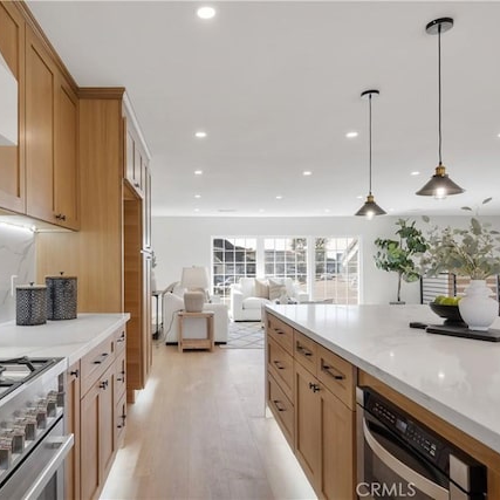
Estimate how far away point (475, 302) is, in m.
1.761
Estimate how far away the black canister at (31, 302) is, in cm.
223.6
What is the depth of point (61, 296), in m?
2.432
